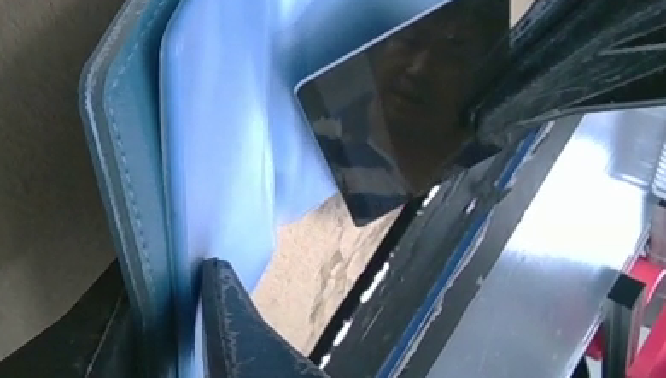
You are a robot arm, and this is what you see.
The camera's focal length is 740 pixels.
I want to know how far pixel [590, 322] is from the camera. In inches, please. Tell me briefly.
Looking through the camera, pixel [590, 322] is about 29.9 inches away.
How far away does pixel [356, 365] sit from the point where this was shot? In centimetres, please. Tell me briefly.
The z-distance from the camera to pixel [356, 365] is 30.7 centimetres.
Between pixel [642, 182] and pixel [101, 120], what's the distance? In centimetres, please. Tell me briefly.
Between pixel [642, 182] and pixel [101, 120], the distance is 65.5 centimetres.
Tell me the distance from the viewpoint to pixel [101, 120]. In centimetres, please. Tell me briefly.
From where the picture was taken, pixel [101, 120] is about 9.3 centimetres away.
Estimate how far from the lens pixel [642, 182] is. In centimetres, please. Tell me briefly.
The camera sees pixel [642, 182] at a depth of 67.9 centimetres.
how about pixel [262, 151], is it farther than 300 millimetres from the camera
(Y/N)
N
